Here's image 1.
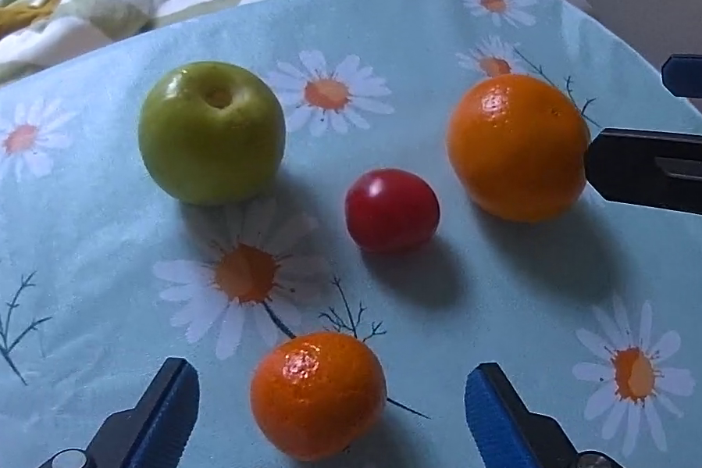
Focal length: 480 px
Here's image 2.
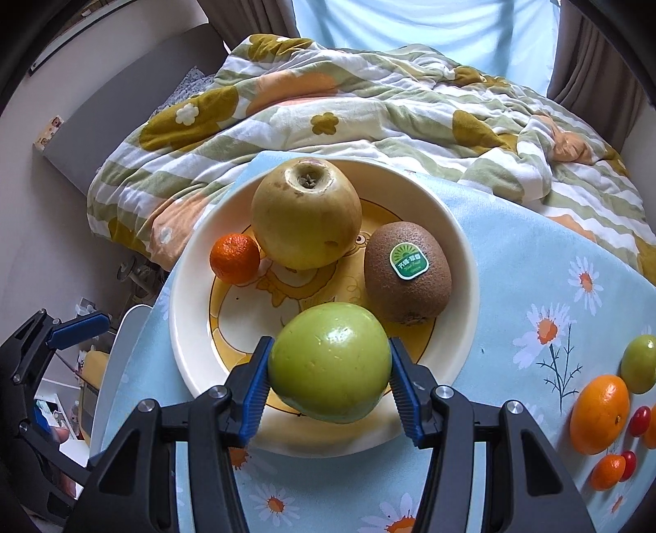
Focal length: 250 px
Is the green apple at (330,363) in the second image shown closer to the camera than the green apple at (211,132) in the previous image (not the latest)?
yes
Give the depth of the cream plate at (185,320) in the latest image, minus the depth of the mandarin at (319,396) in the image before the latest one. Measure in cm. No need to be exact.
4 centimeters
